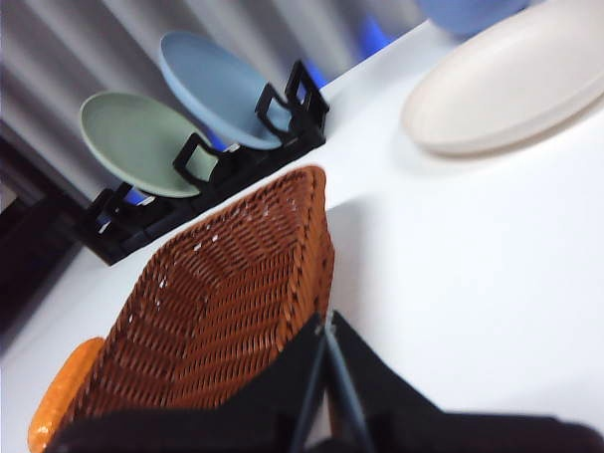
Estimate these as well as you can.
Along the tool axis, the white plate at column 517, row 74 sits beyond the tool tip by thirty-four centimetres.
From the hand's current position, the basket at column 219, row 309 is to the left.
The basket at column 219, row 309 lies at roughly forty centimetres from the camera.
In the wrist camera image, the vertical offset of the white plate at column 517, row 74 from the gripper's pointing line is six centimetres up.
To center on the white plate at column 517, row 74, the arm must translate right.
